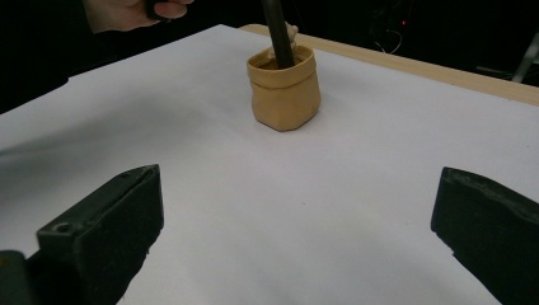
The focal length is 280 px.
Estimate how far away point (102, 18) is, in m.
0.293
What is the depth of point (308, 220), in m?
0.230
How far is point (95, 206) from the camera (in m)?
0.064
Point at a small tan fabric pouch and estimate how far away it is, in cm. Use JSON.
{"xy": [286, 98], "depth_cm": 29.7}
